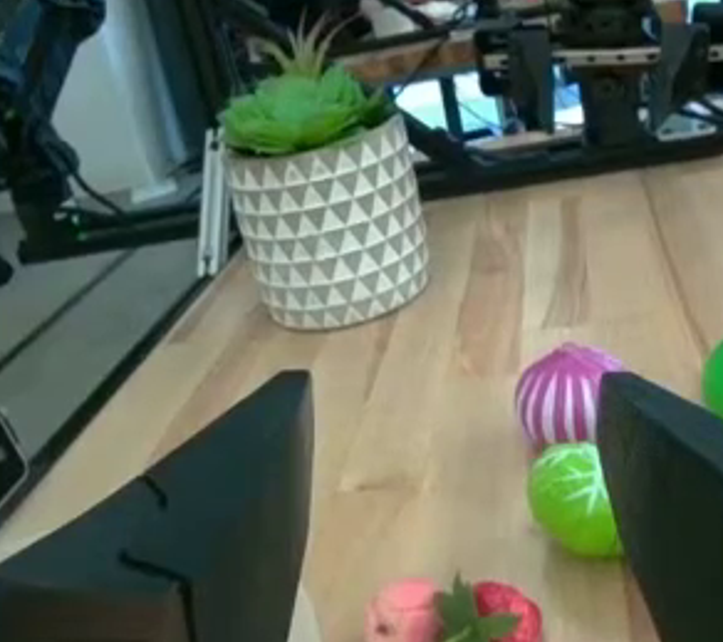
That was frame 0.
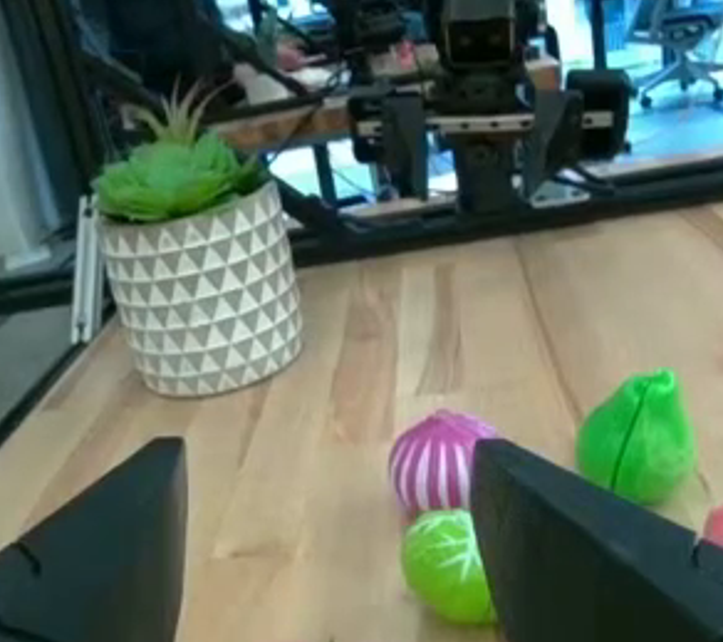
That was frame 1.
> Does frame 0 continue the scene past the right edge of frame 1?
no
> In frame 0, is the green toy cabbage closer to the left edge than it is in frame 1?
no
